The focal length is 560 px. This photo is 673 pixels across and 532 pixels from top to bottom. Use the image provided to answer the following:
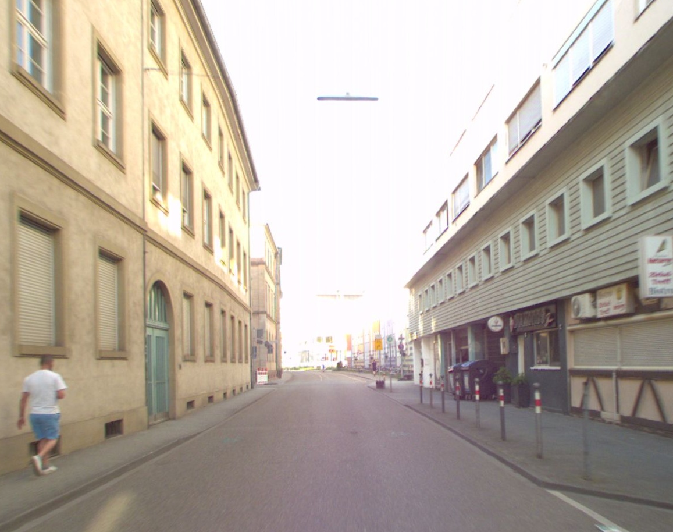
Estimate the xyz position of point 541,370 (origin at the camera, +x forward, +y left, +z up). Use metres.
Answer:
(15.29, -5.78, -2.89)

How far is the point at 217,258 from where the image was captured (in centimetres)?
2377

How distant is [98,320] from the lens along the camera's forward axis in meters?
11.3

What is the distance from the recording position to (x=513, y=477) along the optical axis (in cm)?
724

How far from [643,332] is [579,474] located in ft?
15.9

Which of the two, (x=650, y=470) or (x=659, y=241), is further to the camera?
(x=659, y=241)

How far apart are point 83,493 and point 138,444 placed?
393 centimetres

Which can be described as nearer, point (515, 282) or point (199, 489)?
point (199, 489)

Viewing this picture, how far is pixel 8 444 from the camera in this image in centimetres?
805

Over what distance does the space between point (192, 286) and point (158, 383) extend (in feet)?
14.3

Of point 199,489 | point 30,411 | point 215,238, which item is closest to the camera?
point 199,489

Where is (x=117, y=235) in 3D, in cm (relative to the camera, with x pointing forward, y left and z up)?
(1283, 474, 58)

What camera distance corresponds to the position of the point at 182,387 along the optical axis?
57.0 ft

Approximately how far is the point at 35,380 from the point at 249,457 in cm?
345

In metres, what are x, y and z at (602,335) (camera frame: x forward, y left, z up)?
(12.22, -5.95, -1.54)

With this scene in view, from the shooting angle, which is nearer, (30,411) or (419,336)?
(30,411)

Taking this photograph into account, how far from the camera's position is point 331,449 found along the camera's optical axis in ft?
32.0

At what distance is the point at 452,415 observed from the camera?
15.0 meters

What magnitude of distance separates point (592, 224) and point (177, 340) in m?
11.9

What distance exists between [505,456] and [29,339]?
309 inches

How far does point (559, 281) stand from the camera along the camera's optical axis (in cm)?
1363

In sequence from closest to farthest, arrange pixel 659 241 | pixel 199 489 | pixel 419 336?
pixel 199 489 < pixel 659 241 < pixel 419 336

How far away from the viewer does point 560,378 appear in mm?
14107
